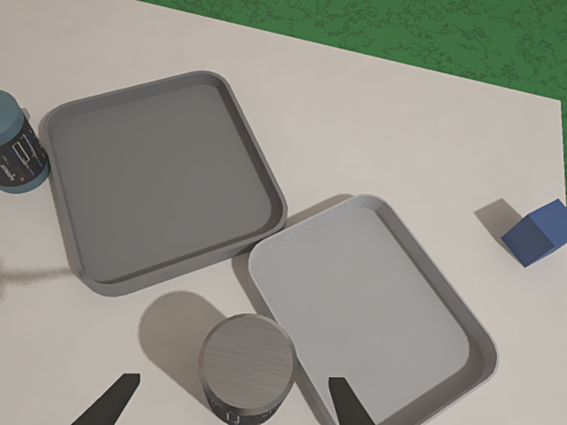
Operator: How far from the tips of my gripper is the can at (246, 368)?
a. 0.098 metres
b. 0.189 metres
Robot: b
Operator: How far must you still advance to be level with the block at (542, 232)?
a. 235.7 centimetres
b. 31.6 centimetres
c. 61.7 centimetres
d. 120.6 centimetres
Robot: b
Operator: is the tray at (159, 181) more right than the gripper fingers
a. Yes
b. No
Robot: b
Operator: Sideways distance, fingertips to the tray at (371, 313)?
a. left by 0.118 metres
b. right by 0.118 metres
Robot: b
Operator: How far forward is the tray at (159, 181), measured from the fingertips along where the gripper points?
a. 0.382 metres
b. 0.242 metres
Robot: a
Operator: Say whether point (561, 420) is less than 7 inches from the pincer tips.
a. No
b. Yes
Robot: a
